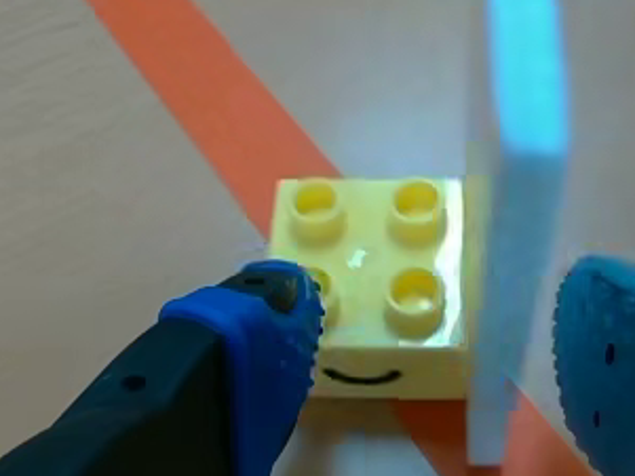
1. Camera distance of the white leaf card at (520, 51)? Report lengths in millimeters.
Approximately 66mm.
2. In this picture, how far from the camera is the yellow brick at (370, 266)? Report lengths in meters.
Approximately 0.145m.
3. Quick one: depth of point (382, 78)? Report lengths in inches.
Approximately 6.8in.
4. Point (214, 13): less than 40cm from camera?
Yes.
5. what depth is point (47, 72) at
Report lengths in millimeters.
Approximately 182mm.
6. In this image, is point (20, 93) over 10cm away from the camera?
Yes.
